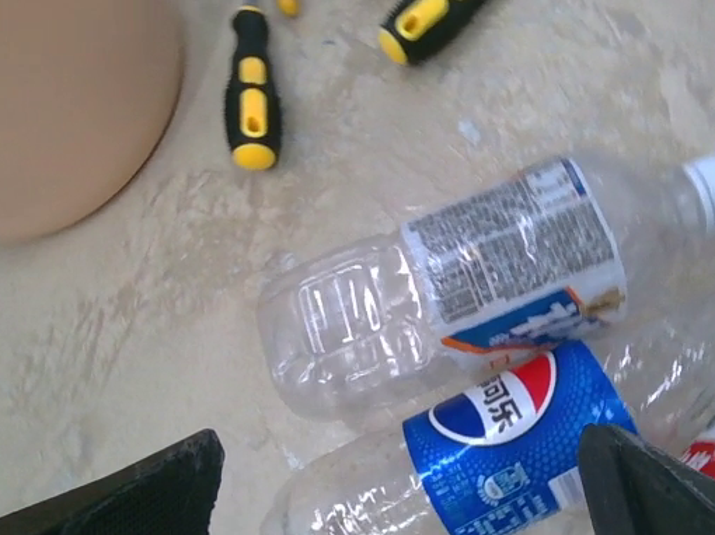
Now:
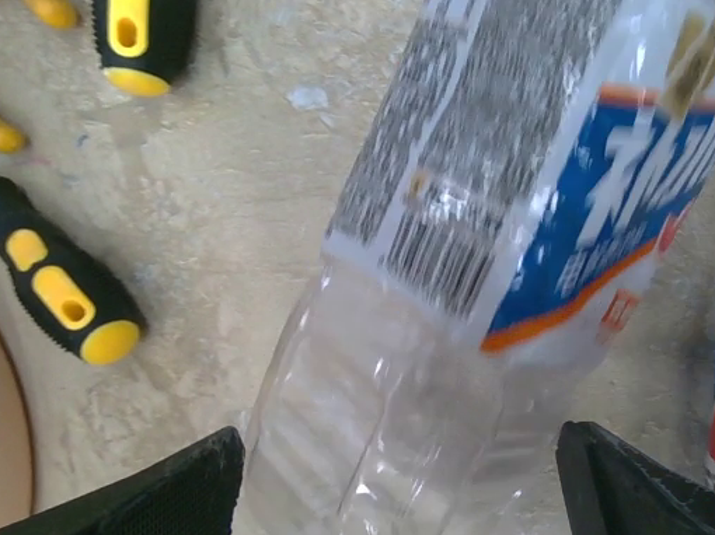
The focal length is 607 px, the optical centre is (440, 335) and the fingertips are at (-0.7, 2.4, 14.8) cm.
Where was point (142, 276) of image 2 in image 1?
[297, 138]
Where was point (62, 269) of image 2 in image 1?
[266, 98]
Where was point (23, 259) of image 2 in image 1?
[246, 75]
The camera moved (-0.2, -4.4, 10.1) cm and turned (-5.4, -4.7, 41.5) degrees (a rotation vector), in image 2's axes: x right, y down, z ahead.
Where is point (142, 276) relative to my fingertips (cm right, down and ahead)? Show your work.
In image 1: (297, 138)
Lens distortion: small
Corrected for the turn = (297, 138) rotated by (5.4, 4.7, -41.5) degrees = (228, 213)
Parallax in x = 228 − 142 = 86 px
Pixels from centre = 228 − 440 = -212 px
Depth = (focal length × move right − pixels from centre × move ahead) / parallax = (607 × (-0.2) − (-212) × 10.1) / 86 = (-121.4 − (-2141.2)) / 86 = 2019.8 / 86 = 23.5 cm
Right of the camera ≈ -11.7 cm
Down from the camera ≈ -2.3 cm
Offset = (right, down, depth) − fingertips = (-11.7, -2.3, 23.5) − (-0.7, 2.4, 14.8) = (-11.0, -4.7, 8.7) cm
Is that point where the fingertips would close? no
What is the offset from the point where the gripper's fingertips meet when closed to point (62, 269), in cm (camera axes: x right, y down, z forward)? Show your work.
In image 1: (266, 98)
Lens distortion: small
Corrected for the turn = (266, 98) rotated by (5.4, 4.7, -41.5) degrees = (179, 203)
Parallax in x = 179 − 62 = 117 px
Pixels from centre = 179 − 440 = -261 px
Depth = (focal length × move right − pixels from centre × move ahead) / parallax = (607 × (-0.2) − (-261) × 10.1) / 117 = (-121.4 − (-2636.1)) / 117 = 2514.7 / 117 = 21.5 cm
Right of the camera ≈ -13.6 cm
Down from the camera ≈ -2.4 cm
Offset = (right, down, depth) − fingertips = (-13.6, -2.4, 21.5) − (-0.7, 2.4, 14.8) = (-12.9, -4.8, 6.7) cm
Is that point where the fingertips would close? no
